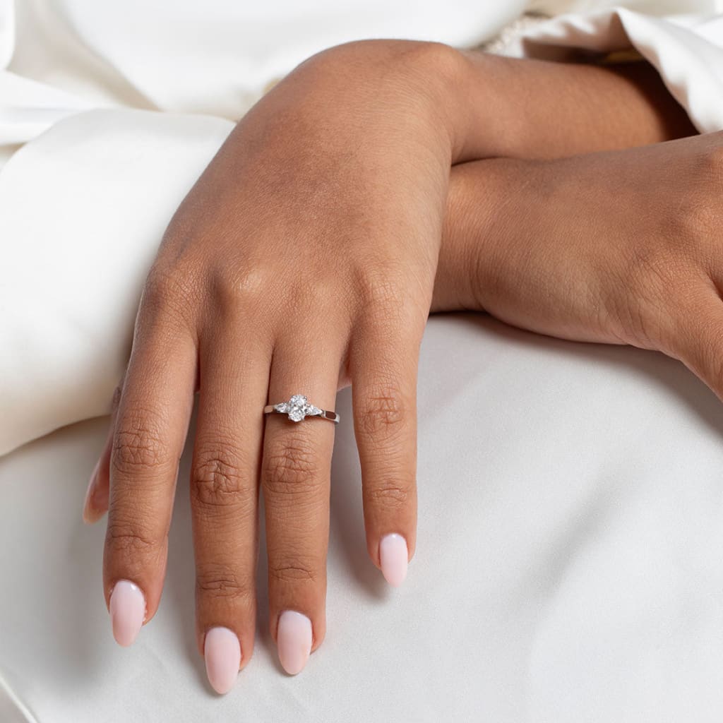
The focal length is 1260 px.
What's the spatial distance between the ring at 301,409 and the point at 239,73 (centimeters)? 18.0 cm.
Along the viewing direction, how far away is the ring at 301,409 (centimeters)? 32.1 cm.
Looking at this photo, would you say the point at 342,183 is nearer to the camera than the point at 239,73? Yep.
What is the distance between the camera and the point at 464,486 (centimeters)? 33.2 cm.
